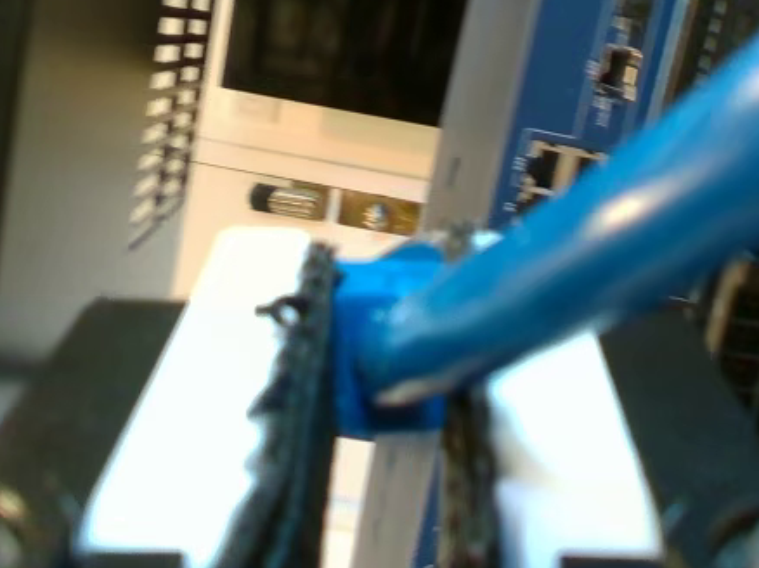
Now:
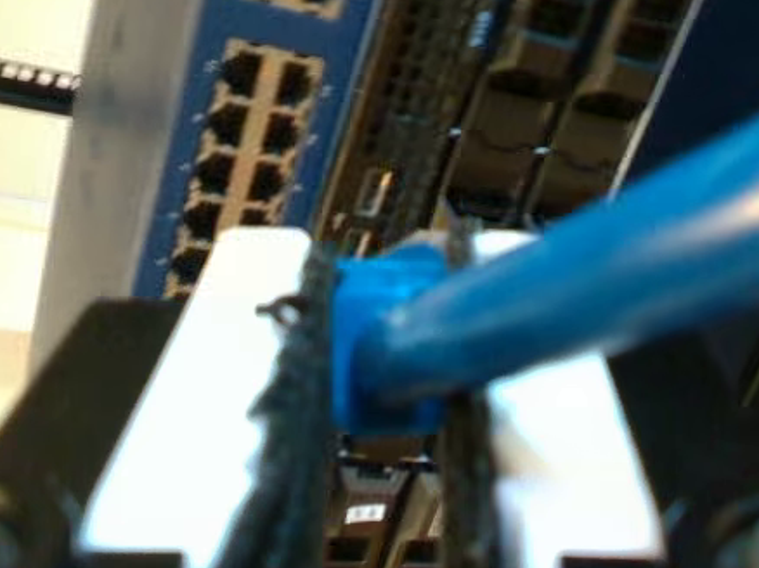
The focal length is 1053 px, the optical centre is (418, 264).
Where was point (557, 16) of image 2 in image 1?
[739, 399]
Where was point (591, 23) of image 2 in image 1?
out of view
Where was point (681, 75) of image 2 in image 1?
out of view
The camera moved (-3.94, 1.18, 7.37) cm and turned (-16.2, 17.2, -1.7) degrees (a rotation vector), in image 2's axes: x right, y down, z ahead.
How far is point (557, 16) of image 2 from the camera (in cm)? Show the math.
Same point in image 1: (739, 399)
Lens distortion: small
Corrected for the turn = (739, 399) rotated by (16.2, -17.2, 1.7) degrees = (412, 102)
Disparity in x = 412 − 557 = -145 px
Pixels from centre = 412 − 418 = -6 px
Depth = (focal length × move right − pixels from centre × move ahead) ÷ disparity = (1053 × (-3.94) − (-6) × 7.37) ÷ (-145) = (-4148.82 − (-44.22)) ÷ (-145) = -4104.6 ÷ (-145) = 28.3 cm
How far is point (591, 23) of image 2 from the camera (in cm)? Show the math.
Same point in image 1: out of view, so can't triangulate
Depth ≈ 28.7 cm
